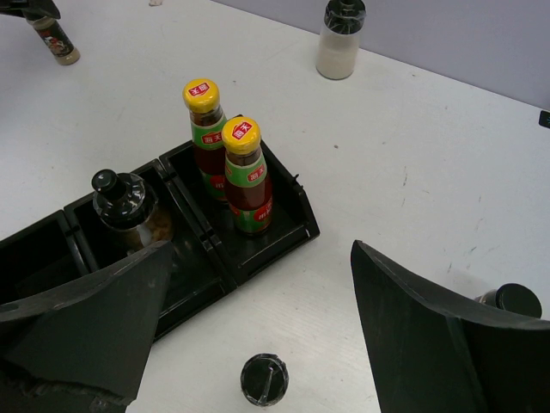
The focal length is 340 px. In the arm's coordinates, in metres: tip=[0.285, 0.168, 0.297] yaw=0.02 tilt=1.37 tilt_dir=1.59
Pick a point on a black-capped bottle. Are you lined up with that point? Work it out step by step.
Black-capped bottle: at (513, 299)
Going straight down, the gripper lands at: (273, 334)
Error right in the picture ≈ 0.226 m
Error up in the picture ≈ 0.017 m
Picture right, in the arm's axes = (cos(yaw), sin(yaw)) = (cos(0.02), sin(0.02)) = (1.000, 0.020)
Picture up, in the arm's axes = (-sin(yaw), cos(yaw)) = (-0.020, 1.000)
Move = error right · picture right + error up · picture up = 0.226 · (1.000, 0.020) + 0.017 · (-0.020, 1.000) = (0.226, 0.022) m
New position = tip + move = (0.285, 0.168) + (0.226, 0.022) = (0.511, 0.190) m
Length of the move = √(0.226² + 0.022²) = 0.227 m
Lined up (within 0.02 m)? 0.227 ≥ 0.02, so no
